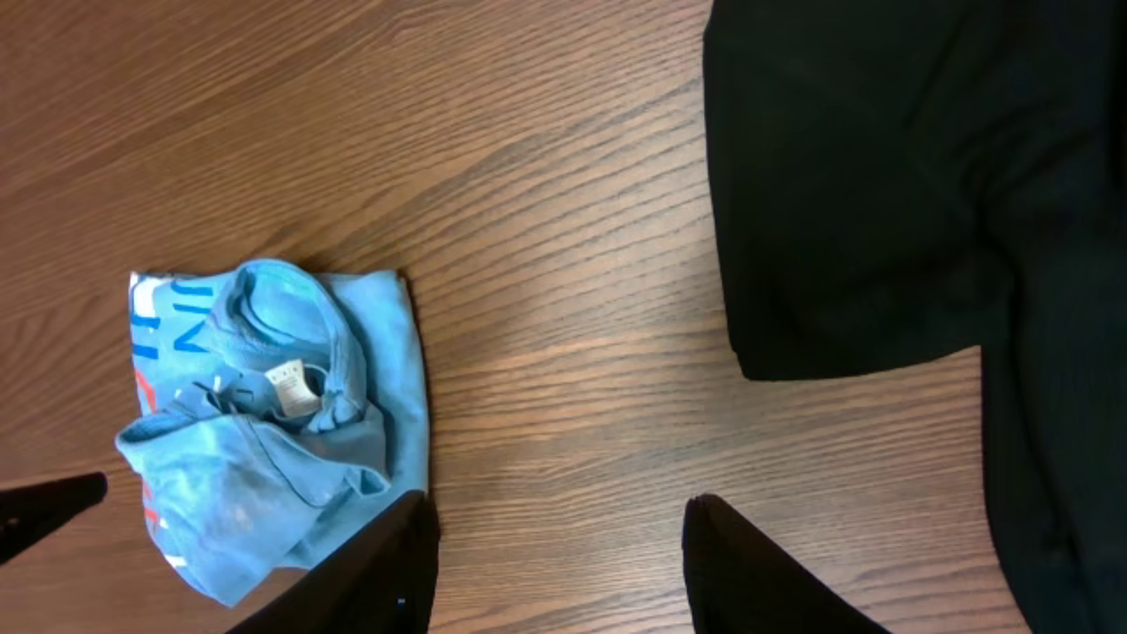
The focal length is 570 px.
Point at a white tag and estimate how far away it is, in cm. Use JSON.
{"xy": [300, 402], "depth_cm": 33.6}
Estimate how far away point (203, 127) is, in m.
0.373
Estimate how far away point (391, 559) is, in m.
0.072
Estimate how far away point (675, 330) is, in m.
0.319
